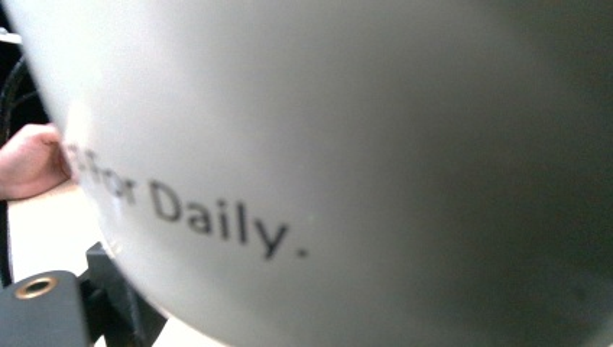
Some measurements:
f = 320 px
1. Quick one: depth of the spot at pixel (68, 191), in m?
Roughly 0.399 meters from the viewpoint.
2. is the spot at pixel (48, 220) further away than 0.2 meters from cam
yes
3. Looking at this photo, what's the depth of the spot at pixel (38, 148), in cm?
Looks like 35.7 centimeters.
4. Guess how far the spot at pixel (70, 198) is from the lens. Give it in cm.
It's roughly 38.7 centimeters from the lens.
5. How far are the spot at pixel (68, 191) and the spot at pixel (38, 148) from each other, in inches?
Just about 2.6 inches.
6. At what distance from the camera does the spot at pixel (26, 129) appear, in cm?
Roughly 34.7 centimeters.
